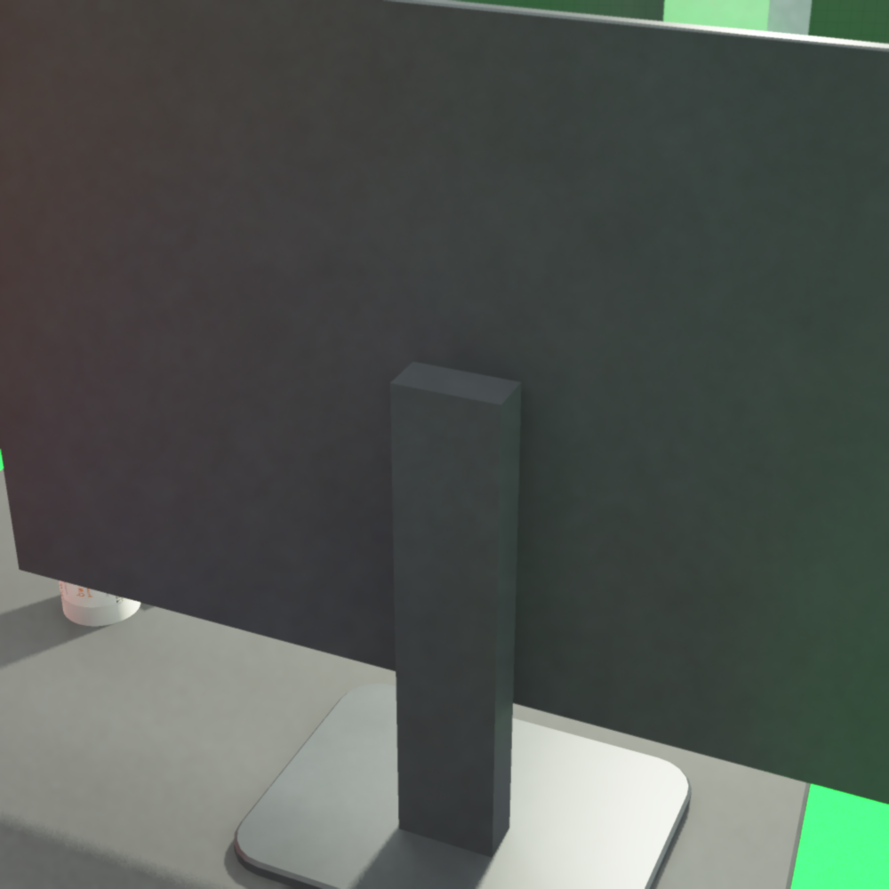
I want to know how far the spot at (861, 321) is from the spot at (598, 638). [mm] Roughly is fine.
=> 216 millimetres
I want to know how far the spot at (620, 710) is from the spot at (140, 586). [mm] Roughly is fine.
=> 285 millimetres
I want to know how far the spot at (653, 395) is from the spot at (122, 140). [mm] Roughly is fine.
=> 284 millimetres
